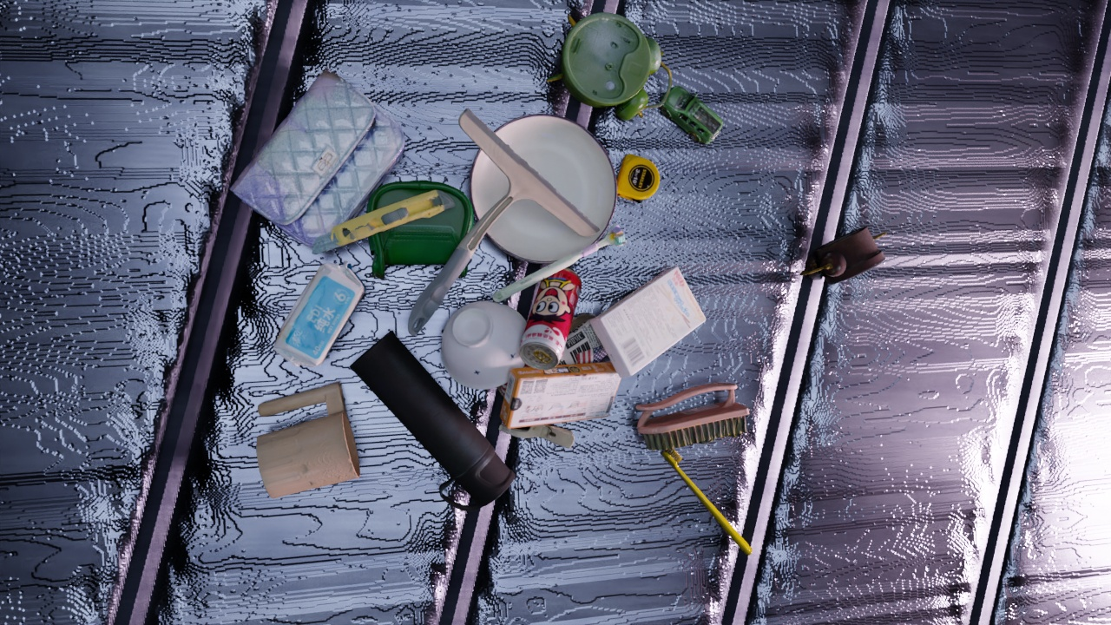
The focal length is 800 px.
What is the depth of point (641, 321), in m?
1.02
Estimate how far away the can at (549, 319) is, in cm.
99.4
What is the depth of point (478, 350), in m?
0.95
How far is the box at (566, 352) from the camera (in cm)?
102.0
